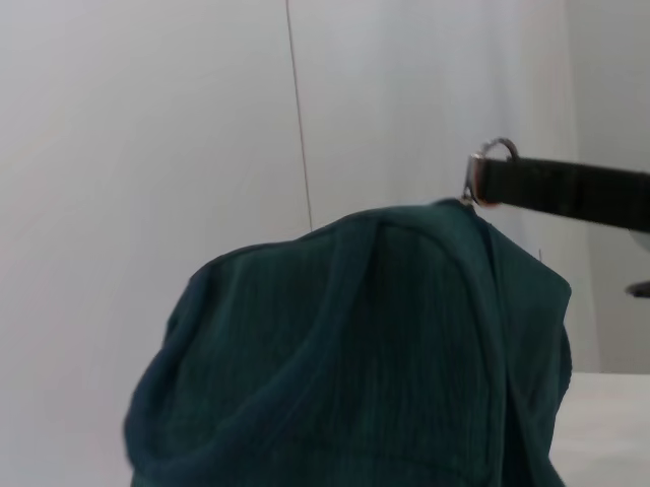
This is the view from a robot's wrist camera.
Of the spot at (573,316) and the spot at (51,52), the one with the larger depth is the spot at (573,316).
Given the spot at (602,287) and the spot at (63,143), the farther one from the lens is the spot at (602,287).
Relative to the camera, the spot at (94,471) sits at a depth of 47 cm.
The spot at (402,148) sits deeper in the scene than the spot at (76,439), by 41 cm.
